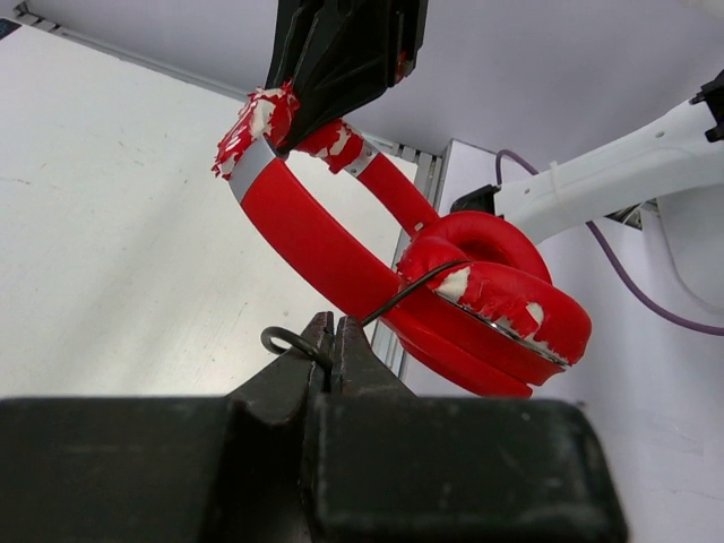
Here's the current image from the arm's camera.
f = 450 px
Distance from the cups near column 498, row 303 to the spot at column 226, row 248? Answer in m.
0.46m
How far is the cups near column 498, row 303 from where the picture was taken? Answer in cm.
16cm
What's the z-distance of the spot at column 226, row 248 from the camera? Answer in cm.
56cm
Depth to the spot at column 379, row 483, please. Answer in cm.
3cm
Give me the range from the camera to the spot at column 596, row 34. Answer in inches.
23in
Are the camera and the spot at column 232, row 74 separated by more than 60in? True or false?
false
